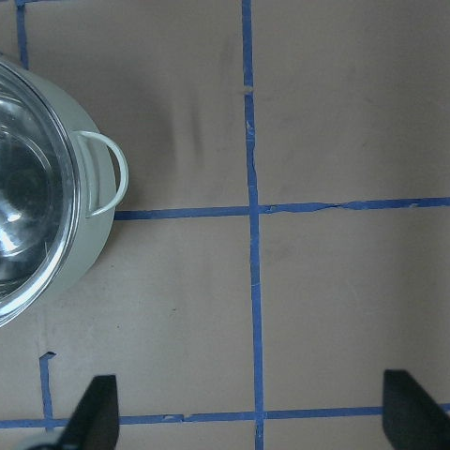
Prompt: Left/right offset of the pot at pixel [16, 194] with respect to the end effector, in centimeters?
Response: Something like 21.3 cm left.

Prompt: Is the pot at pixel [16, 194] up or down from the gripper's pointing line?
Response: Move up.

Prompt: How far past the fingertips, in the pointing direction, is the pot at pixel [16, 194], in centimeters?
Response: I'd say 28.5 cm.

